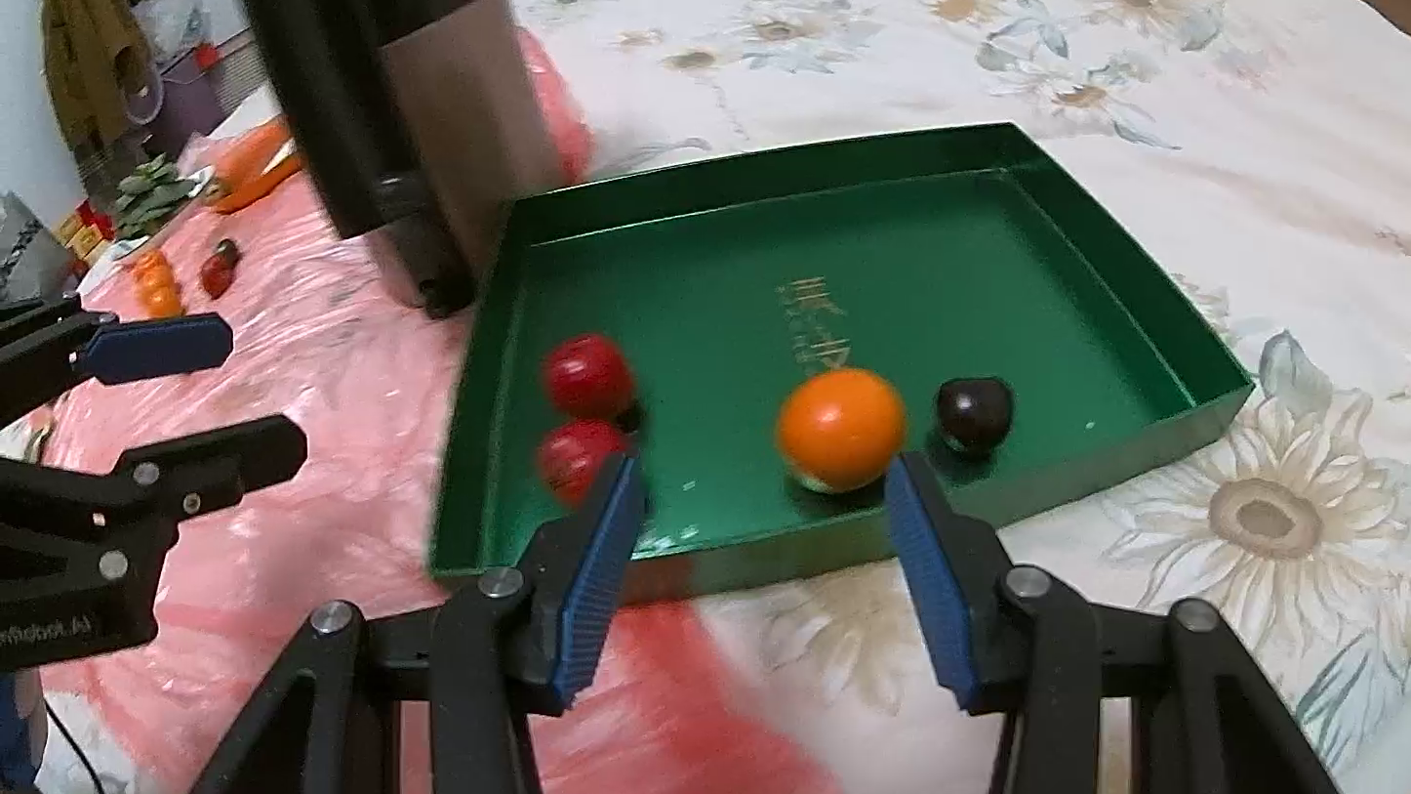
Question: Tell me if the orange fruit @ (842, 423) is wider than 2 centimeters.
Answer: Yes.

Question: Between the orange fruit @ (842, 423) and the green tray, which is at greater depth?
Answer: green tray

